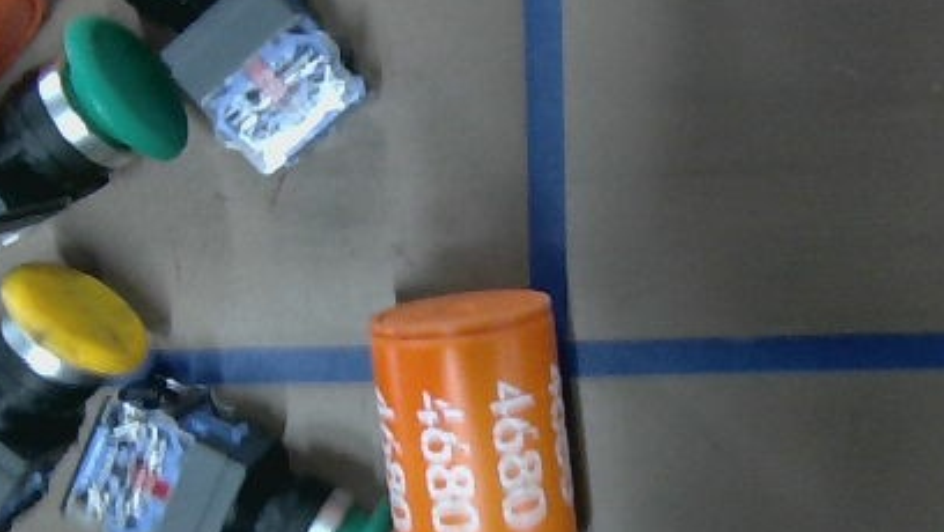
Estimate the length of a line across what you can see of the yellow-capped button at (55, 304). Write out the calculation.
True span ≈ 3.7 cm
Edges: (8, 273), (141, 361)
Span in pixels = sqrt((141 - 8)^2 + (361 - 273)^2) = 159 px
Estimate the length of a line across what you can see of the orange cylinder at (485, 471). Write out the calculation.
True span ≈ 4.4 cm
Edges: (389, 483), (568, 462)
Span in pixels = sqrt((568 - 389)^2 + (483 - 462)^2) = 180 px
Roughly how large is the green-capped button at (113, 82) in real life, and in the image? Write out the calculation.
True span ≈ 3.6 cm
Edges: (66, 35), (182, 151)
Span in pixels = sqrt((182 - 66)^2 + (151 - 35)^2) = 164 px
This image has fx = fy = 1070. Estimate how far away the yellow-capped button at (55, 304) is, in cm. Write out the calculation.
Depth = focal length * true span / span in pixels = 1070 * 3.7 / 159 = 24.9 cm
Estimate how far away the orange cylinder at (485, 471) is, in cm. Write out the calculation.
Depth = focal length * true span / span in pixels = 1070 * 4.4 / 180 = 26.2 cm
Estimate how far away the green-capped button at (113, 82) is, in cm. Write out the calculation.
Depth = focal length * true span / span in pixels = 1070 * 3.6 / 164 = 23.5 cm
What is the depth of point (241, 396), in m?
0.294
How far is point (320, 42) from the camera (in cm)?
25.2
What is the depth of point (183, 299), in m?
0.289
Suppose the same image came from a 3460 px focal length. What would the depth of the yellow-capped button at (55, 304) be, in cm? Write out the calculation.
Depth = focal length * true span / span in pixels = 3460 * 3.7 / 159 = 80.5 cm
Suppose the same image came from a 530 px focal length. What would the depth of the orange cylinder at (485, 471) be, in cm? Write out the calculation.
Depth = focal length * true span / span in pixels = 530 * 4.4 / 180 = 13.0 cm
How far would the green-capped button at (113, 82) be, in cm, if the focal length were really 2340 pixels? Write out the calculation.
Depth = focal length * true span / span in pixels = 2340 * 3.6 / 164 = 51.4 cm
